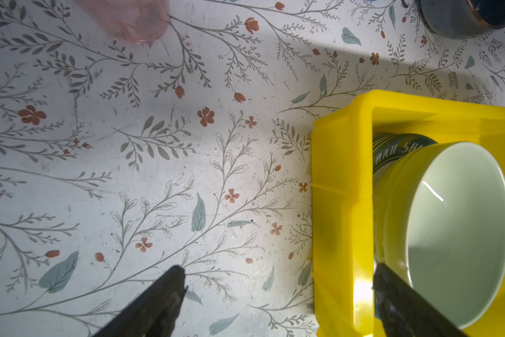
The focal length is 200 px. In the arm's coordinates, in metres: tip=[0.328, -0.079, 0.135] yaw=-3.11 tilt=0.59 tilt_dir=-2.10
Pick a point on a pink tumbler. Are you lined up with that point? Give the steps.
Pink tumbler: pixel (128, 10)
Where the gripper would land: (236, 217)
Gap right in the picture ≈ -0.095 m
Gap up in the picture ≈ 0.179 m
Picture right, in the arm's axes = (cos(yaw), sin(yaw)) = (cos(-3.11), sin(-3.11)) = (-1.000, -0.032)
Picture up, in the arm's axes = (-sin(yaw), cos(yaw)) = (0.032, -1.000)
Move = gap right × picture right + gap up × picture up = -0.095 × (-1.000, -0.032) + 0.179 × (0.032, -1.000) = (0.101, -0.176) m
Goal = tip + move = (0.328, -0.079) + (0.101, -0.176) = (0.429, -0.255) m
Distance to move = √(0.101² + (-0.176)²) = 0.203 m
Lined up (within 0.02 m)? 0.203 ≥ 0.02, so no
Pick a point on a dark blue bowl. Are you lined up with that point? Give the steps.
Dark blue bowl: pixel (464, 11)
Where the gripper would land: (236, 217)
Gap right in the picture ≈ 0.275 m
Gap up in the picture ≈ 0.233 m
Picture right, in the arm's axes = (cos(yaw), sin(yaw)) = (cos(-3.11), sin(-3.11)) = (-1.000, -0.032)
Picture up, in the arm's axes = (-sin(yaw), cos(yaw)) = (0.032, -1.000)
Move = gap right × picture right + gap up × picture up = 0.275 × (-1.000, -0.032) + 0.233 × (0.032, -1.000) = (-0.268, -0.242) m
Goal = tip + move = (0.328, -0.079) + (-0.268, -0.242) = (0.060, -0.321) m
Distance to move = √((-0.268)² + (-0.242)²) = 0.361 m
Lined up (within 0.02 m)? 0.361 ≥ 0.02, so no
